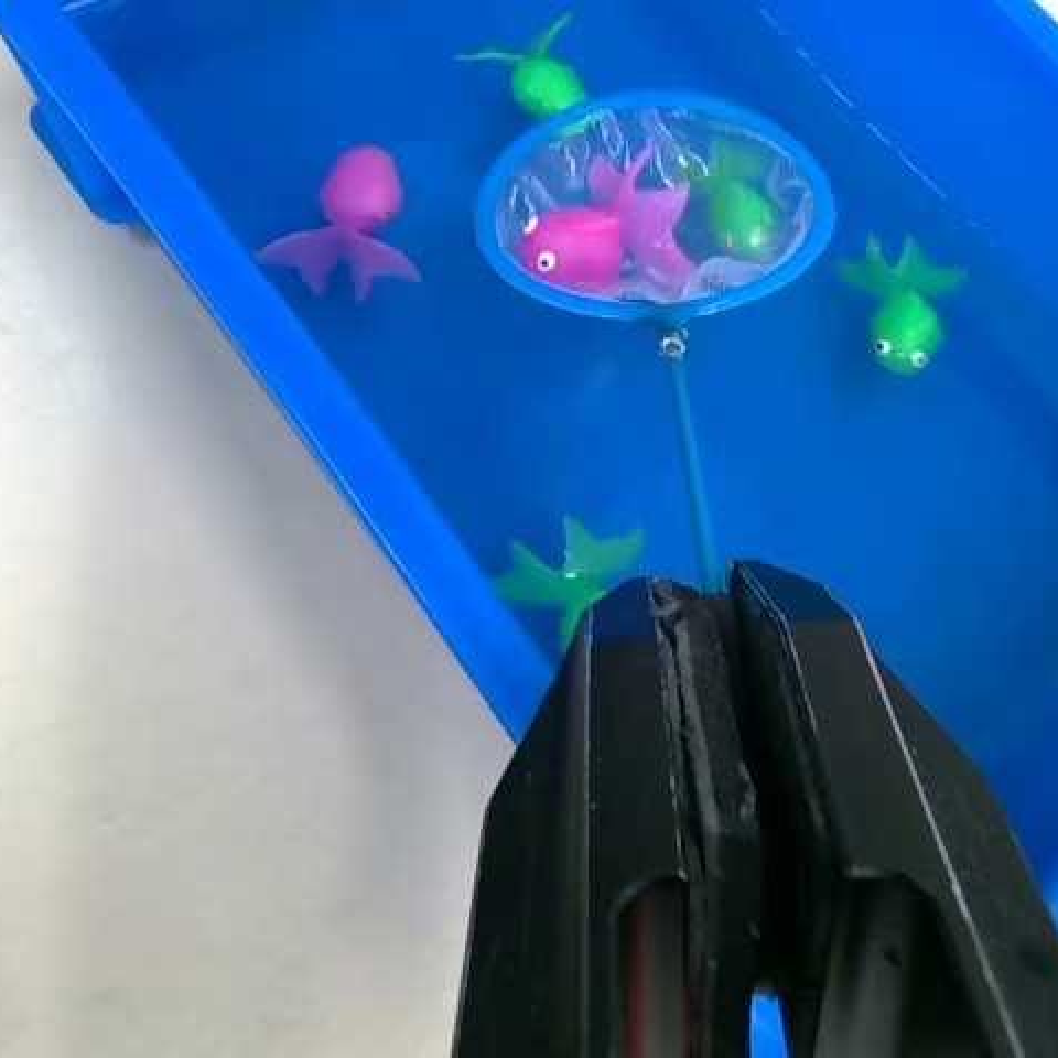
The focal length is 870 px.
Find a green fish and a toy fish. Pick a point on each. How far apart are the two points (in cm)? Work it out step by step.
Green fish: pixel (907, 325), depth ≈ 21.7 cm
Toy fish: pixel (362, 197), depth ≈ 21.0 cm
Difference in the image plane ≈ 13.8 cm
Depth difference = 21.7 − 21.0 = 0.7 cm
Distance = √(difference in the image plane² + depth difference²) = √(13.8² + 0.7²) = 13.8 cm
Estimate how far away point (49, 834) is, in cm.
17.2
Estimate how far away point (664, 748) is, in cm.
6.2
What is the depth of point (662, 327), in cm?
18.9
